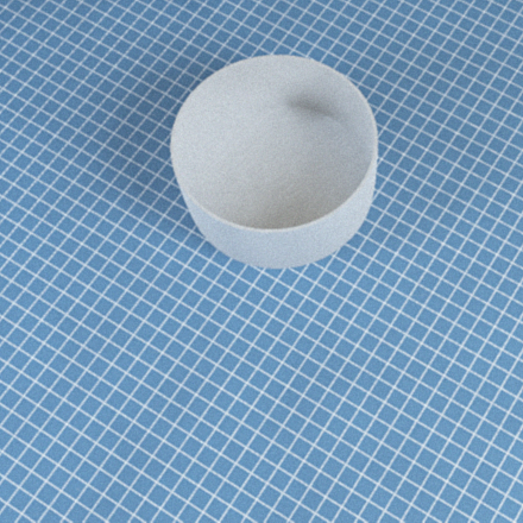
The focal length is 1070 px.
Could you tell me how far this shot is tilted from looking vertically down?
25°
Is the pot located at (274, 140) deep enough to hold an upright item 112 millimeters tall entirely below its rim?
no
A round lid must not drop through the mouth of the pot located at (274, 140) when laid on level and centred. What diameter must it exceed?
180 millimeters
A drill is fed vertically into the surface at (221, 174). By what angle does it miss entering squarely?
0°
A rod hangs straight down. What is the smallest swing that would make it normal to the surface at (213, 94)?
89°
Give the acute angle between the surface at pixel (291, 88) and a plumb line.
2°
